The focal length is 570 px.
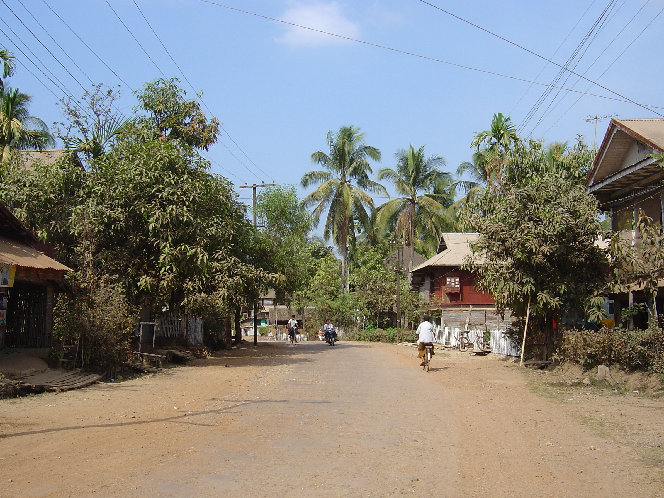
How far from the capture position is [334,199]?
149 ft

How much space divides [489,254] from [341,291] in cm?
3216

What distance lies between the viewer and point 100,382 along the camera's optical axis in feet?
45.8

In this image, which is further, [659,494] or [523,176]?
[523,176]

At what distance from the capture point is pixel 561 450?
24.5 feet

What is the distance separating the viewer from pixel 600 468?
657 cm

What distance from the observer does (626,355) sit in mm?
13308

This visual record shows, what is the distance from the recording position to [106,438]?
25.7 ft

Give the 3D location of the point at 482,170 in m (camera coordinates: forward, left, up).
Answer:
(42.55, -11.26, 5.84)

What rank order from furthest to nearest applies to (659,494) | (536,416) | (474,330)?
(474,330) > (536,416) > (659,494)

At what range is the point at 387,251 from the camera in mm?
52719

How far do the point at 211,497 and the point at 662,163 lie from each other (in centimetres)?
1289

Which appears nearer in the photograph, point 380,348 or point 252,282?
point 252,282

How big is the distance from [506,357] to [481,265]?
290 inches

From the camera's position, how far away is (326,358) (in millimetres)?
24128

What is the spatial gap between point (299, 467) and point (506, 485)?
222 cm

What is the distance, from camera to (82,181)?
19358 mm

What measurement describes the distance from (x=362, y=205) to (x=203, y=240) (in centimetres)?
2794

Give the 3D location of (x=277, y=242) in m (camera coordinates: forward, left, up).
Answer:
(33.06, 3.17, 0.37)

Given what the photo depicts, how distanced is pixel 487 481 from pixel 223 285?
1405 centimetres

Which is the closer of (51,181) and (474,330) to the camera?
(51,181)

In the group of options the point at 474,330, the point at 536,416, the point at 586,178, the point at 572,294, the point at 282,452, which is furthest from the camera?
the point at 474,330

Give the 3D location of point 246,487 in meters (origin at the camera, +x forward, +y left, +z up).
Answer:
(5.52, 0.84, -2.33)
